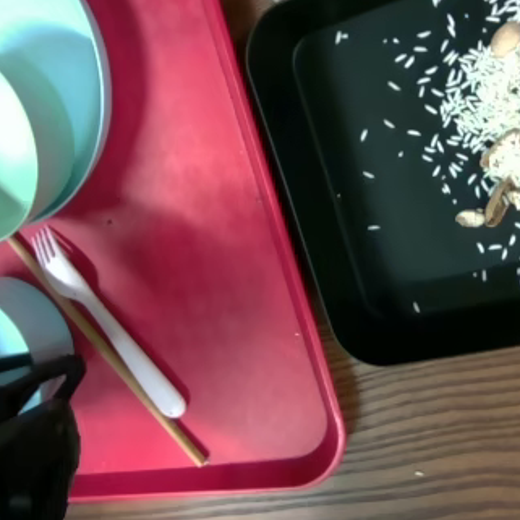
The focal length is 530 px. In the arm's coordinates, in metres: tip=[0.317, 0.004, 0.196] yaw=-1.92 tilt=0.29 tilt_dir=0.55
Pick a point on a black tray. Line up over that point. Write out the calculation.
Black tray: pixel (396, 266)
Spot straight below the gripper: (416, 209)
Offset right in the image ≈ -0.010 m
Offset up in the image ≈ -0.033 m
Image right, in the arm's axes = (cos(yaw), sin(yaw)) = (cos(-1.92), sin(-1.92)) = (-0.342, -0.940)
Image up, in the arm's axes = (-sin(yaw), cos(yaw)) = (0.940, -0.342)
Move = offset right × image right + offset up × image up = -0.010 × (-0.342, -0.940) + (-0.033) × (0.940, -0.342) = (-0.028, 0.021) m
Goal = tip + move = (0.317, 0.004) + (-0.028, 0.021) = (0.289, 0.025) m
Distance to move = √((-0.028)² + 0.021²) = 0.035 m
Lined up before moving (within 0.02 m)? 0.035 ≥ 0.02, so no
